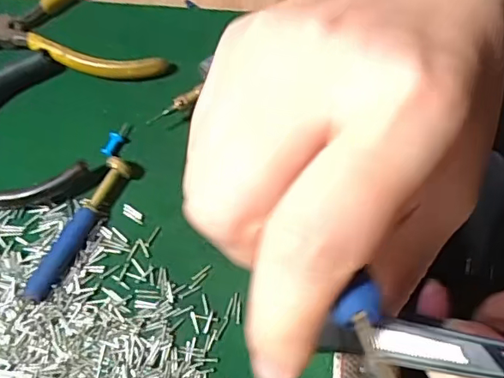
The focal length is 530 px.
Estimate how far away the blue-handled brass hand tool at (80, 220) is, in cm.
28.3
